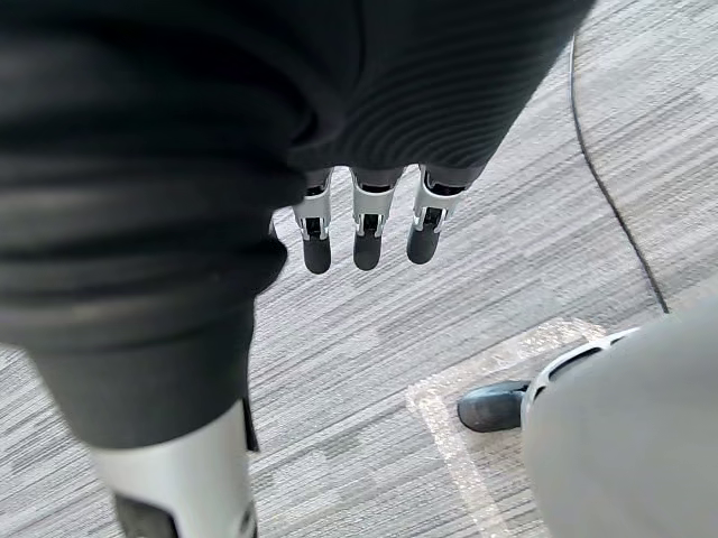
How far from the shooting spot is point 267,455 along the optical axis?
2.093ft

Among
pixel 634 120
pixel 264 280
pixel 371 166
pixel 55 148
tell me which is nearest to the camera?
pixel 55 148

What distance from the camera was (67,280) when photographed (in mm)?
45

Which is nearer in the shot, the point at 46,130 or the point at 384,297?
the point at 46,130

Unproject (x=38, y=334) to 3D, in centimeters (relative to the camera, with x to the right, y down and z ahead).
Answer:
(-4.3, 0.7, 4.6)

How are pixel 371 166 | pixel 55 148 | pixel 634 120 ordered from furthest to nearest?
pixel 634 120 → pixel 371 166 → pixel 55 148

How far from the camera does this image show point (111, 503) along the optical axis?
73.2 cm

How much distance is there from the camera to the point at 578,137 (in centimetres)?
56.8

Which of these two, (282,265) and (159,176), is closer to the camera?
(159,176)

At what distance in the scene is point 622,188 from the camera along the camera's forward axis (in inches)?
21.05

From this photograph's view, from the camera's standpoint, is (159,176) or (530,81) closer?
(159,176)

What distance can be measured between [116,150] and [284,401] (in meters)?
0.661

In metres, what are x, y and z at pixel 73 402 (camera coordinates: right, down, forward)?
(-0.044, 0.019, 0.053)

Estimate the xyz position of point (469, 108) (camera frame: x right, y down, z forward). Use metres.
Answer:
(0.024, -0.035, 0.068)

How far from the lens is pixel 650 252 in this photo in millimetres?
507

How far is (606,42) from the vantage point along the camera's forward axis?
58.3 cm

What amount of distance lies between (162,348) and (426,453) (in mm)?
588

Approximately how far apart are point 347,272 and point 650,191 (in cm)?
50.7

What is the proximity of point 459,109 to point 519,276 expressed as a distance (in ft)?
1.816

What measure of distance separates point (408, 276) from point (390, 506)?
1.260 ft

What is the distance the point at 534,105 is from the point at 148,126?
722mm

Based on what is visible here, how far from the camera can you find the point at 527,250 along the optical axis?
560 millimetres

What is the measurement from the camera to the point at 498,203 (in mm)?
588
